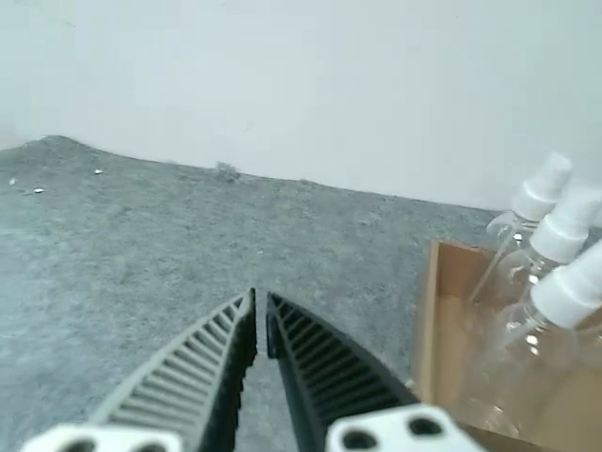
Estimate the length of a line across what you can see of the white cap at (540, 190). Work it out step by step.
Physical size ≈ 4.2 cm
Edges: (523, 217), (563, 156)
Apparent size = √((563 − 523)² + (217 − 156)²) = 73 px
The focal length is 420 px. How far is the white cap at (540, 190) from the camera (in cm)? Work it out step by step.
Distance from the camera = focal length × physical size ÷ apparent size = 420 × 4.2 ÷ 73 = 24.2 cm
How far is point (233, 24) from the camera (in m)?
0.453
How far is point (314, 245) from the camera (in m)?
0.369
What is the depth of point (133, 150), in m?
0.587
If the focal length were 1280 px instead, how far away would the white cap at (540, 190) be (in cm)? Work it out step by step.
Distance from the camera = focal length × physical size ÷ apparent size = 1280 × 4.2 ÷ 73 = 73.6 cm
